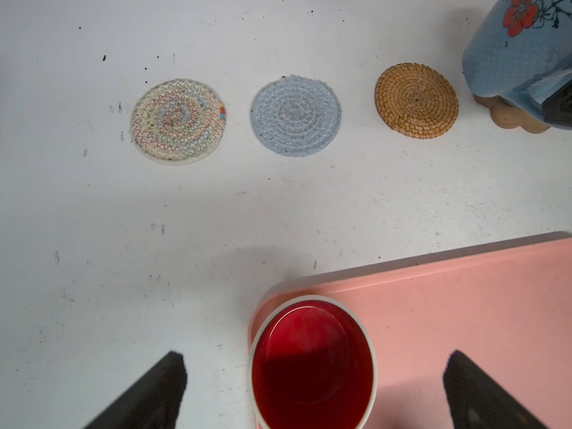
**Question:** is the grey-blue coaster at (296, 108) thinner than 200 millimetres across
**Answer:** Yep

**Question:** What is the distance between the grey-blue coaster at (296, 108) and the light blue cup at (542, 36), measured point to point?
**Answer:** About 226 millimetres

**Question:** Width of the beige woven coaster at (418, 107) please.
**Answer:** About 109 millimetres

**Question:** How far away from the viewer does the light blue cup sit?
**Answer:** About 180 millimetres

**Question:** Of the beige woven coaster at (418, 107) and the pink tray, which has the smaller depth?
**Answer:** The pink tray

